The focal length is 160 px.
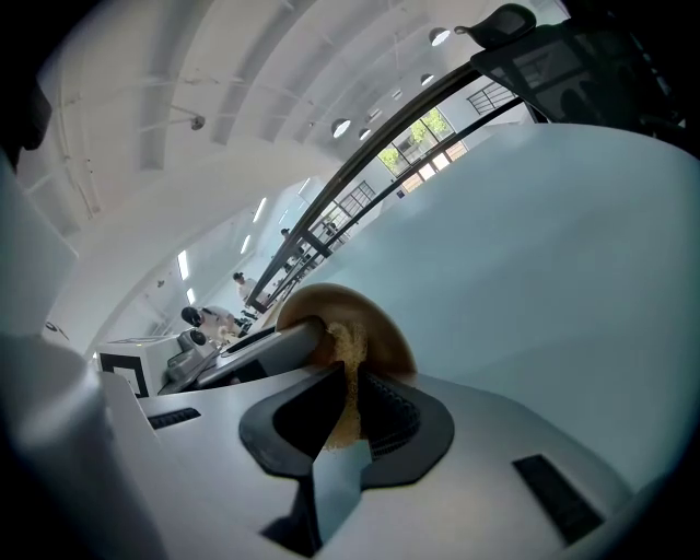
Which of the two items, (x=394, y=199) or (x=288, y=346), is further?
(x=394, y=199)

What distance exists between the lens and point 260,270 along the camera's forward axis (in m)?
5.326

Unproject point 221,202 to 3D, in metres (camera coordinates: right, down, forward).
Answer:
(-2.144, -1.278, 2.164)

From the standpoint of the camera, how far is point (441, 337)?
0.136m

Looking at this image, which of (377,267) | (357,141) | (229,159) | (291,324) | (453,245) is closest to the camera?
(291,324)

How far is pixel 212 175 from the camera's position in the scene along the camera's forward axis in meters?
2.051

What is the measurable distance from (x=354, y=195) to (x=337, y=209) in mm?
1109

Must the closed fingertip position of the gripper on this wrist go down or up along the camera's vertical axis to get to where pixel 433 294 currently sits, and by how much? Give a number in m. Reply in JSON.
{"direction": "up", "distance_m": 0.036}

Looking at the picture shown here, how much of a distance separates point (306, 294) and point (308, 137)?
6.042m

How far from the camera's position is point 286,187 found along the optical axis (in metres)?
3.464

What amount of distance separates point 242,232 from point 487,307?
6129 mm

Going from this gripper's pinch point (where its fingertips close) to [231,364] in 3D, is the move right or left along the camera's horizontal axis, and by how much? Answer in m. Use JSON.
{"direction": "left", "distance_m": 0.076}

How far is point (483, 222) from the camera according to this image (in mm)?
181

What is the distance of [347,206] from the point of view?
545.0 cm

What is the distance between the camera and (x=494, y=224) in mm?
163

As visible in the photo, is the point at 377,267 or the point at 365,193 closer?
the point at 377,267

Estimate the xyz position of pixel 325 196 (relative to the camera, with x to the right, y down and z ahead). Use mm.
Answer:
(-142, -454, 831)

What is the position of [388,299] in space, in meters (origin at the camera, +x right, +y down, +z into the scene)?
(0.055, 0.028, 0.241)

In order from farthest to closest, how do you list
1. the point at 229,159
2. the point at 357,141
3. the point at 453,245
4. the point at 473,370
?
the point at 357,141 → the point at 229,159 → the point at 453,245 → the point at 473,370

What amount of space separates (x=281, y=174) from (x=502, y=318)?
4516 mm

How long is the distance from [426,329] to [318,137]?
640.9 centimetres

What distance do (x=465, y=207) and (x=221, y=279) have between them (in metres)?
6.229

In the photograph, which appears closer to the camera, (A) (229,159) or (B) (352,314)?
(B) (352,314)

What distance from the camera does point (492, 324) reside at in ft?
0.345

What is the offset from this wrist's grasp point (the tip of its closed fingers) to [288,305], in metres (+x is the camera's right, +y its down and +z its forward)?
(-0.044, -0.033, 0.020)

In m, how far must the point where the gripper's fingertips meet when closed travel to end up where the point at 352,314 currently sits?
0.032

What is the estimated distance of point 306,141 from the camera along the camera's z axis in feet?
13.745
